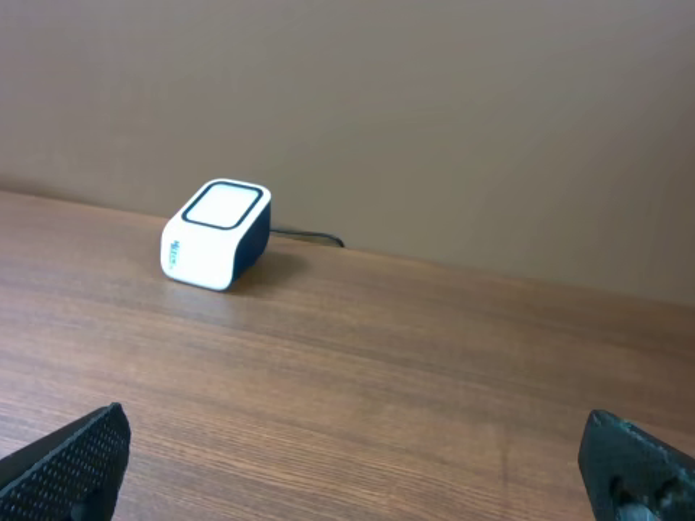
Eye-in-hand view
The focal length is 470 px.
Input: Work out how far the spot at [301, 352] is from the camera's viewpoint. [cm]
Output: 42.6 centimeters
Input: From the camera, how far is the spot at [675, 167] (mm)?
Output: 526 millimeters
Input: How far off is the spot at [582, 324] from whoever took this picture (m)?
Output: 0.520 meters
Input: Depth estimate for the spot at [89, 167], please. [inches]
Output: 27.1 inches
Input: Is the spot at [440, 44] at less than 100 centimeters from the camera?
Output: Yep
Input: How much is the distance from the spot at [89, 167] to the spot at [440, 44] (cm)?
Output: 52.1 centimeters
